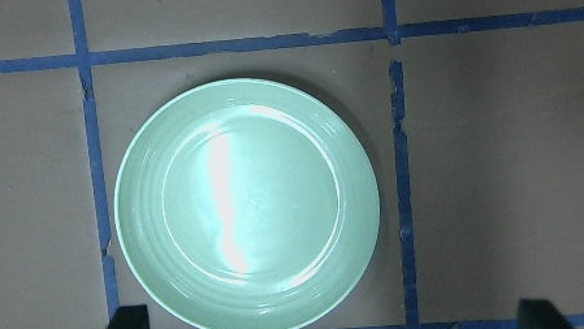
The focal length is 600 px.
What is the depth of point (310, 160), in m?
0.471
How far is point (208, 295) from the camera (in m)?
0.484
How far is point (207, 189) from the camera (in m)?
0.478
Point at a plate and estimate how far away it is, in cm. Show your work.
Location: (247, 197)
Opposite edges: (115, 208), (377, 208)
Size in pixels = 377 - 115 = 262 px
True size ~ 20.5 cm
Depth = focal length * true size / size in pixels = 600 * 20.5 / 262 = 46.9 cm
